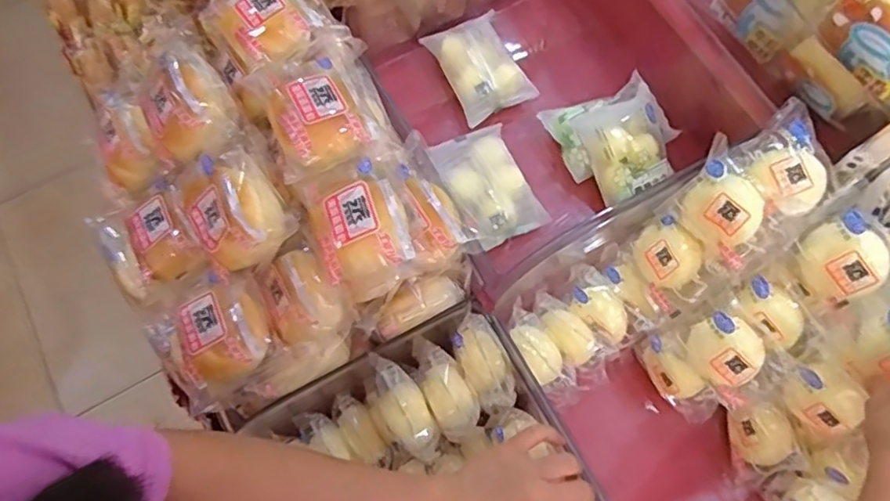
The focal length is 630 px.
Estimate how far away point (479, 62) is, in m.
0.689
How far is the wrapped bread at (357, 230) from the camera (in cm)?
48.5
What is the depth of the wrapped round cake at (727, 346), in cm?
52.3
